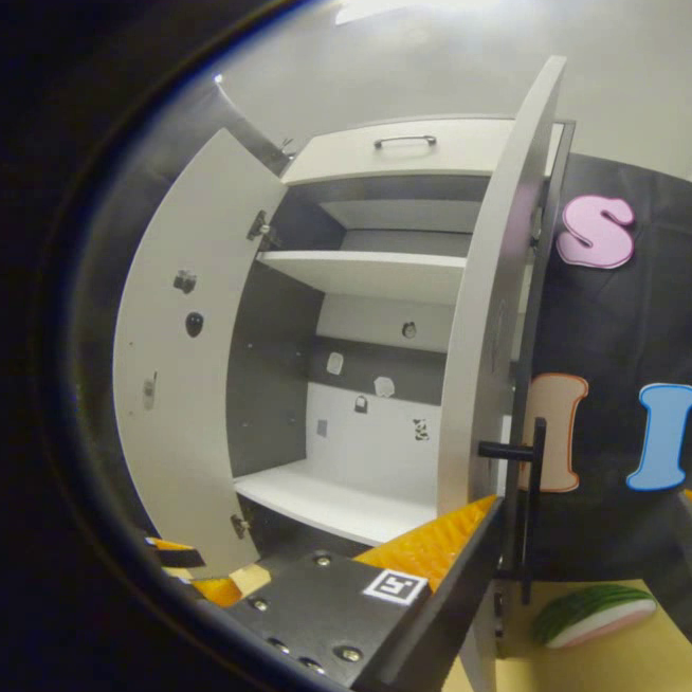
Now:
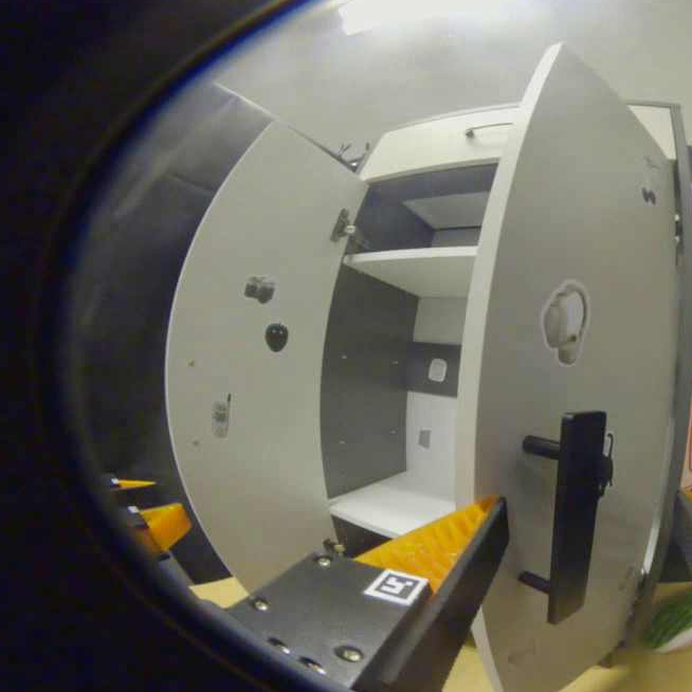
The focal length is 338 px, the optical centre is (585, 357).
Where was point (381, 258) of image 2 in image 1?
[297, 257]
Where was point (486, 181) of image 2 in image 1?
[385, 189]
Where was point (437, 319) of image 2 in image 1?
[338, 315]
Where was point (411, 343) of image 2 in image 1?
[313, 336]
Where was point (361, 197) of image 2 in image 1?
[279, 198]
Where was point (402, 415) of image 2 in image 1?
[302, 404]
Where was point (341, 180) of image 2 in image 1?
[264, 182]
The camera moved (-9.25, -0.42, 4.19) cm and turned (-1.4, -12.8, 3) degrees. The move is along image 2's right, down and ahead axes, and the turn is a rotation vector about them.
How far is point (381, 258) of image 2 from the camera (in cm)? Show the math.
In image 1: (297, 257)
Lens distortion: too large to triangulate
Estimated depth ~ 40.4 cm
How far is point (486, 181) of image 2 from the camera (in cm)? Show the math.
In image 1: (385, 189)
Lens distortion: too large to triangulate
Estimated depth ~ 43.7 cm
